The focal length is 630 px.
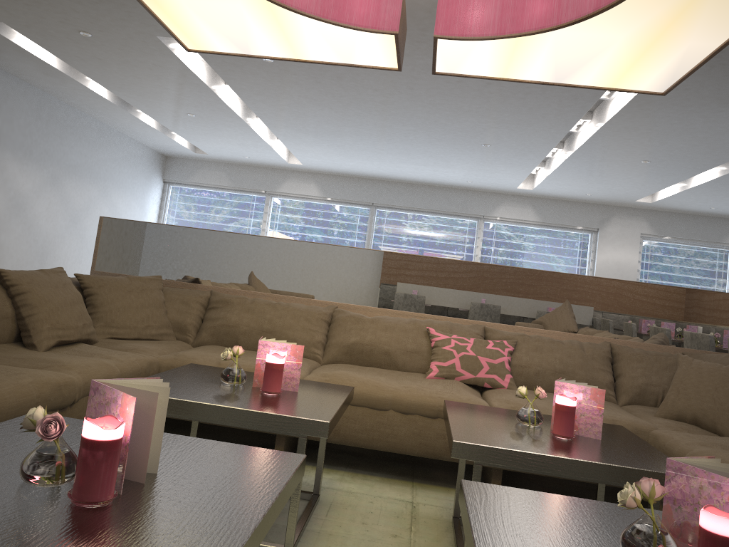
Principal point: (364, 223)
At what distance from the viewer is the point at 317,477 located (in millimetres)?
2306

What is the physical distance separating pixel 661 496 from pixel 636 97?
438 centimetres

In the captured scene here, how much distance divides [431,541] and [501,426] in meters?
0.45

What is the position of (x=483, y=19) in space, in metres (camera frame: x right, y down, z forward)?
(0.50, -0.87, 2.67)

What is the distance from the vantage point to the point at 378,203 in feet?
33.3

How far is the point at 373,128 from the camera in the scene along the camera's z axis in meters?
6.89

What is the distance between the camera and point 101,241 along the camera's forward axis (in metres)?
3.72

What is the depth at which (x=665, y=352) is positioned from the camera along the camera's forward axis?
3.18m

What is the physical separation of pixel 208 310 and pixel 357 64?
1510mm

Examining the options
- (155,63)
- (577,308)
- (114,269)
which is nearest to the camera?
(577,308)

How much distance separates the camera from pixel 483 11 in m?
2.68

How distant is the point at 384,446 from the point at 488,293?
1.18 metres

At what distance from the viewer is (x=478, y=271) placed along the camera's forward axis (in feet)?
11.5

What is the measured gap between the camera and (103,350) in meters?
2.64

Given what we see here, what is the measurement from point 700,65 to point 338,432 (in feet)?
7.12

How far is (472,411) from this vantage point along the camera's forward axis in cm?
222

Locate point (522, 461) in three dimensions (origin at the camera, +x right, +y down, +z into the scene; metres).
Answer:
(0.43, 0.65, 1.72)

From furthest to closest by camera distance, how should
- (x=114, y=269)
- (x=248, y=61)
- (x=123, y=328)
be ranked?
(x=248, y=61)
(x=114, y=269)
(x=123, y=328)

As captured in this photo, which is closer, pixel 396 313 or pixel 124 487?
pixel 124 487

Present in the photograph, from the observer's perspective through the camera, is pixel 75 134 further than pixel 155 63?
Yes

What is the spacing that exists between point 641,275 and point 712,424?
7801mm

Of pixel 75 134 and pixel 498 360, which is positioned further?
pixel 75 134

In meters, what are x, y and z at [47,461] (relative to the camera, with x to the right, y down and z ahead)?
(-0.52, 0.39, 1.03)
